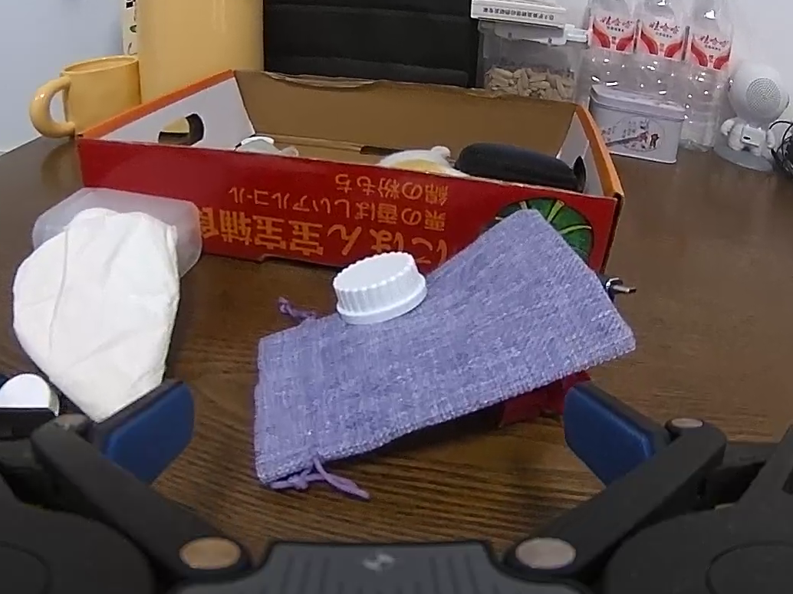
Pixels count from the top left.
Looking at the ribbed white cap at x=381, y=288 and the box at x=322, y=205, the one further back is the box.
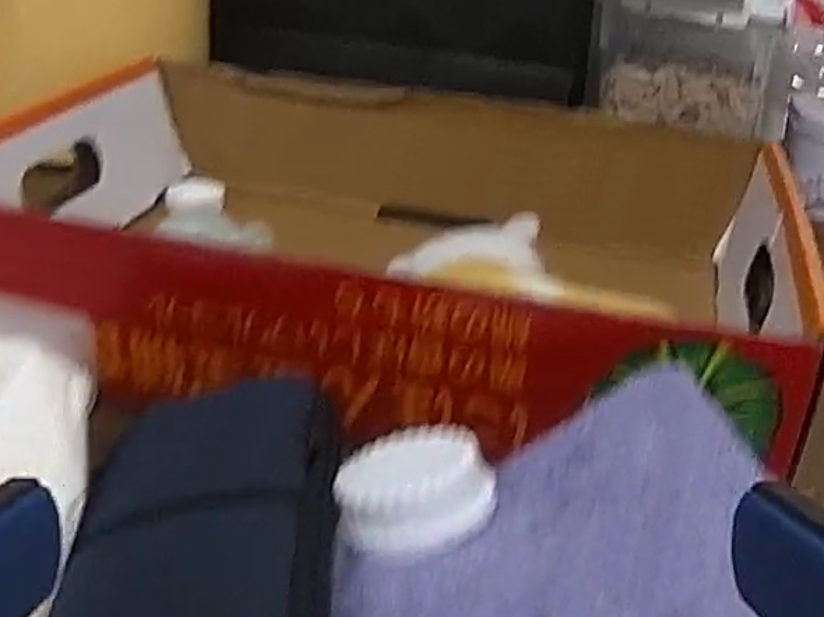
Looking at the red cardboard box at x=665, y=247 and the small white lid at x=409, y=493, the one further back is the red cardboard box.
